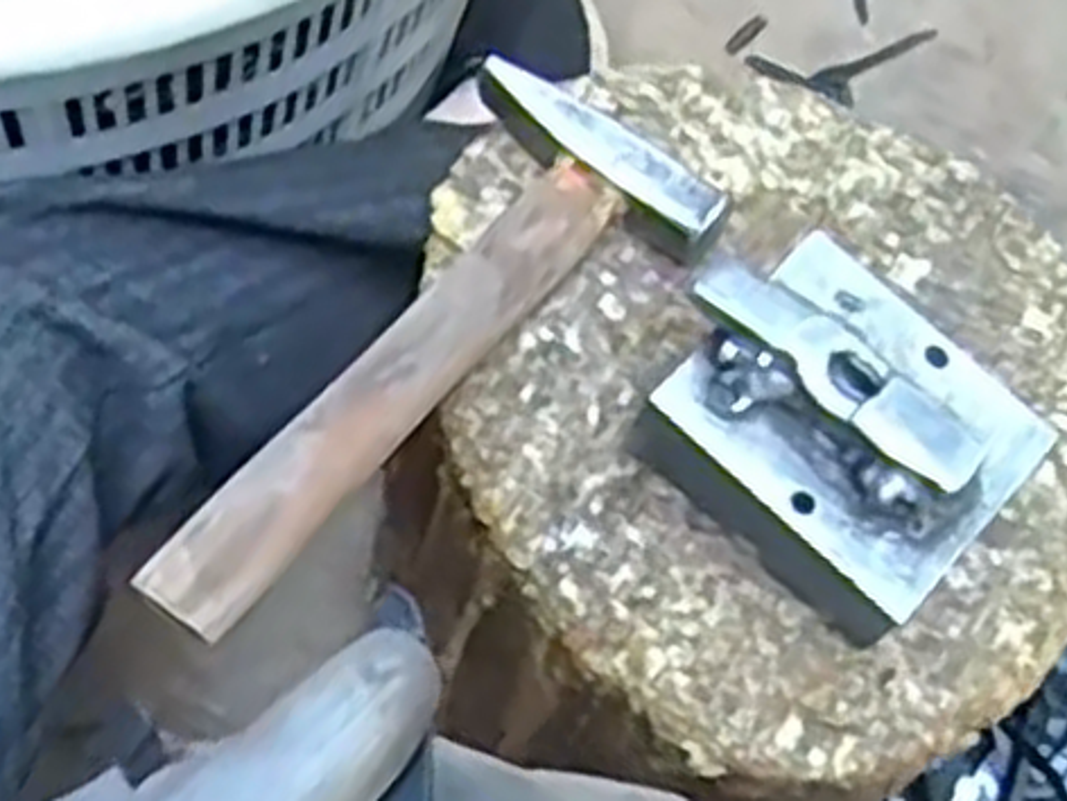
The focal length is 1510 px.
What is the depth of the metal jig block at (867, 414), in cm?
43.3
